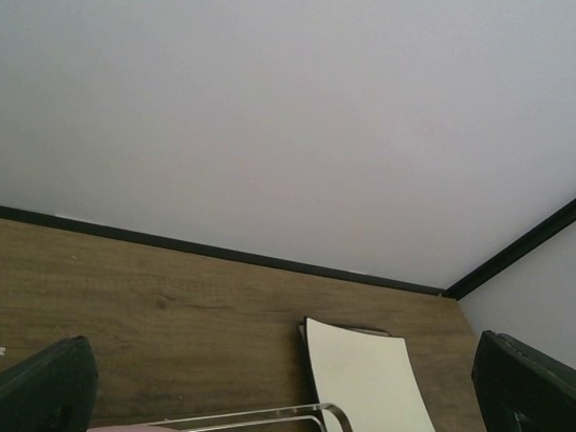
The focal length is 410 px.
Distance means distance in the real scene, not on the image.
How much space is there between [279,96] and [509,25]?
0.977 feet

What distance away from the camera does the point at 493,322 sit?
3.133 feet

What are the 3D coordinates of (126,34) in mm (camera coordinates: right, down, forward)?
(-158, -178, 395)

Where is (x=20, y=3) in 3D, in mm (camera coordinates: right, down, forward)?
(-236, -188, 353)

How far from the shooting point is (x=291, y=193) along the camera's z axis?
0.626 meters

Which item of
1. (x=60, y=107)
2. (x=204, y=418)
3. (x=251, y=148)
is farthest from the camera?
(x=251, y=148)

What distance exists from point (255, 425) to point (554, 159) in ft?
2.212

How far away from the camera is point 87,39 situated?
1.277 ft

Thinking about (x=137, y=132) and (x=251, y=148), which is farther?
(x=251, y=148)

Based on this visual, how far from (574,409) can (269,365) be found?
53.0cm

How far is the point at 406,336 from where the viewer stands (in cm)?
78.2

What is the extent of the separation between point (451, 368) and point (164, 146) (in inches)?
26.22

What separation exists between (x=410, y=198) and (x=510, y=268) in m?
0.414

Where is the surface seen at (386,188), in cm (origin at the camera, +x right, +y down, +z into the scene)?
(16.1, -4.6, 67.6)

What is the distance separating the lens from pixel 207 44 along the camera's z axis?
424mm

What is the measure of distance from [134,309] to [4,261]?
0.152 meters

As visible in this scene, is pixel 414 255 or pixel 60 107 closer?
pixel 60 107

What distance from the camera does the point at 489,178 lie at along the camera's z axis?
731 mm

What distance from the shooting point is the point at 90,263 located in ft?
1.668

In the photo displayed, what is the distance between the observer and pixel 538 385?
0.238 ft

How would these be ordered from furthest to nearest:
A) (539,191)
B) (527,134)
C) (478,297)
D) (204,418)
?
(478,297), (539,191), (527,134), (204,418)

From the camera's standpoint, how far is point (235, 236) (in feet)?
2.187

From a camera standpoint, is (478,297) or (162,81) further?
(478,297)
